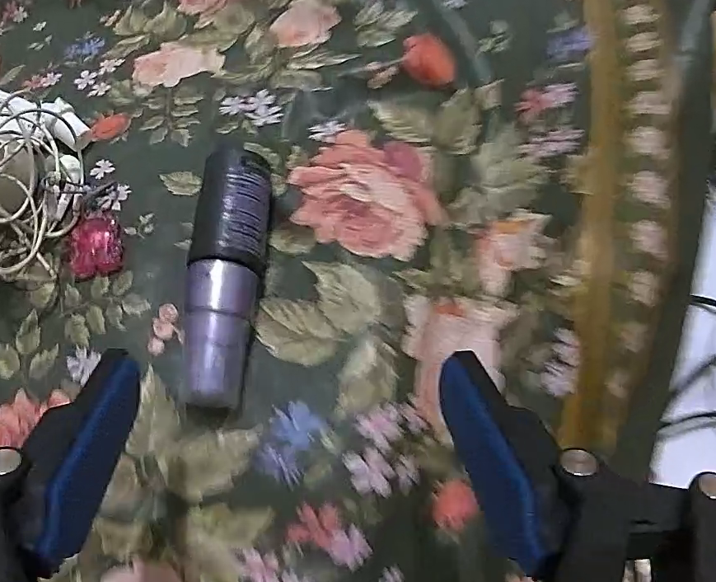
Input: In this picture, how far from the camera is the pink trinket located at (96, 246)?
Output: 0.176 m
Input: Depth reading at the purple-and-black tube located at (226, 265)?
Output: 0.154 m
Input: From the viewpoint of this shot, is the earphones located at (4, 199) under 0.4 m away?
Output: yes
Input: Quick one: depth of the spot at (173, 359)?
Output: 0.162 m
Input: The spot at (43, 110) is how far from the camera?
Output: 0.189 m
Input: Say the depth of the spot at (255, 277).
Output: 0.160 m
